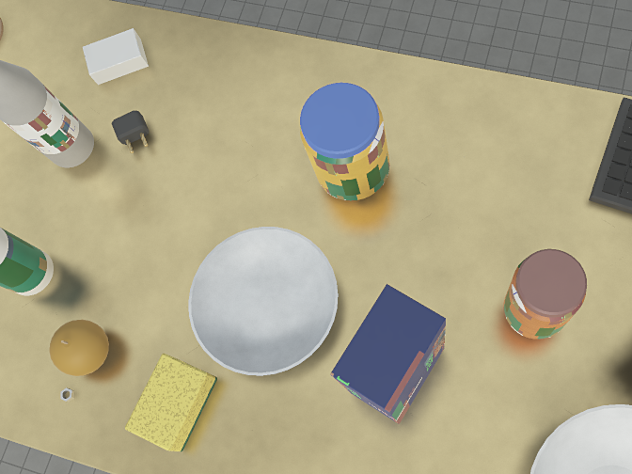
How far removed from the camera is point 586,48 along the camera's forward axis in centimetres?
164.8

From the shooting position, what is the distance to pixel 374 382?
60.8 centimetres

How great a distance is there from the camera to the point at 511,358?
0.751 meters

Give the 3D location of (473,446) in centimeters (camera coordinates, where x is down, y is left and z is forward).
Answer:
(21.4, -16.1, 73.0)

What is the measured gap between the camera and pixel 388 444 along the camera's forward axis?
74.4cm

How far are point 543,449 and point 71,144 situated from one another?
62.5 centimetres

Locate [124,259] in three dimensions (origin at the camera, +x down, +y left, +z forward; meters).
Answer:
(0.026, 0.225, 0.858)

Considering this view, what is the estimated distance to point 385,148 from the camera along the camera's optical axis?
0.771 m

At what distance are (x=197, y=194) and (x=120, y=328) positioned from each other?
0.180 meters

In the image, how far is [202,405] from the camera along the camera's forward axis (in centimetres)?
78.3

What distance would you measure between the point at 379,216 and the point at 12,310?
0.443m

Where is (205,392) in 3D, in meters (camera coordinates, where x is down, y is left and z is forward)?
(0.166, 0.118, 0.774)

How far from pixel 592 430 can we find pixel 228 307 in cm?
40.3

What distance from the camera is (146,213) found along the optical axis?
34.33 inches

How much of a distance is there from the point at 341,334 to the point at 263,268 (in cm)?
11.8

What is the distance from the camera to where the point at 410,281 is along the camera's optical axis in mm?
794

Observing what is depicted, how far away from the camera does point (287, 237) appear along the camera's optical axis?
805mm

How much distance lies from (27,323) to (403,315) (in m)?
0.472
